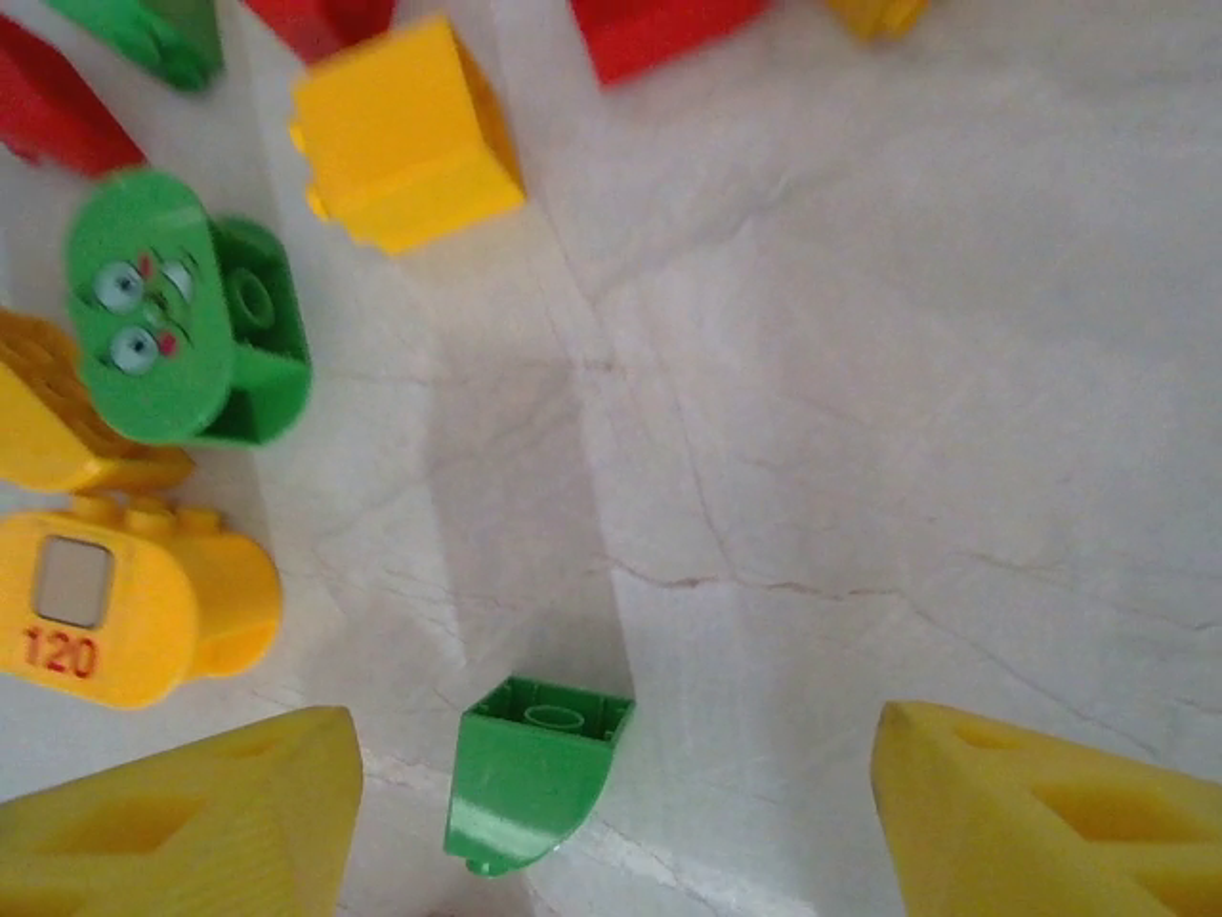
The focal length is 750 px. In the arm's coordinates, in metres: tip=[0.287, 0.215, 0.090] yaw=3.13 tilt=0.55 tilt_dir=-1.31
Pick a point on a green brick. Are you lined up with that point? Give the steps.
Green brick: at (533, 765)
Spot straight below the gripper: (669, 637)
Error right in the picture: about -0.024 m
Error up in the picture: about -0.019 m
Picture right, in the arm's axes = (cos(yaw), sin(yaw)) = (cos(3.13), sin(3.13)) = (-1.000, 0.012)
Picture up, in the arm's axes = (-sin(yaw), cos(yaw)) = (-0.012, -1.000)
Move = error right * picture right + error up * picture up = -0.024 * (-1.000, 0.012) + (-0.019) * (-0.012, -1.000) = (0.024, 0.019) m
New position = tip + move = (0.287, 0.215) + (0.024, 0.019) = (0.311, 0.234) m
Distance to move = sqrt(0.024^2 + 0.019^2) = 0.031 m
Lined up (within 0.02 m)? 0.031 >= 0.02, so no
